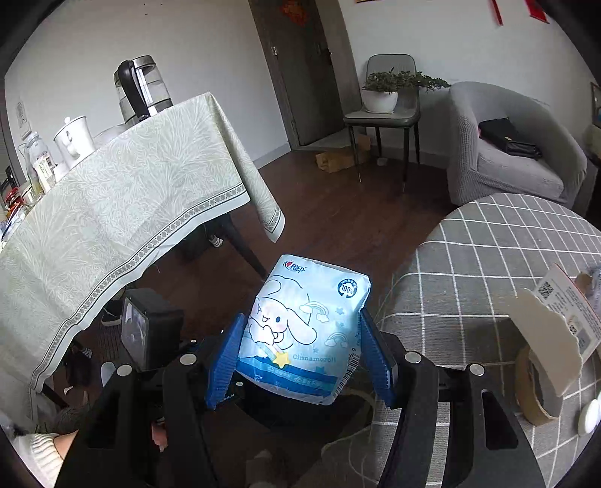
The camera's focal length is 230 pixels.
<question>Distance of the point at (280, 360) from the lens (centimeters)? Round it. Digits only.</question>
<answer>10</answer>
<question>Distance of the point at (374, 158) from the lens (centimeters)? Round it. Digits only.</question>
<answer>161</answer>
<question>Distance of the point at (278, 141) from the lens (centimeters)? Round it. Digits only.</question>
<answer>208</answer>
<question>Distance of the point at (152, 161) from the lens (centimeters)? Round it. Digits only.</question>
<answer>37</answer>
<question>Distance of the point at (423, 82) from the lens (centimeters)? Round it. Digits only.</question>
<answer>88</answer>
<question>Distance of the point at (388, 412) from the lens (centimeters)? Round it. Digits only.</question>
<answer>11</answer>
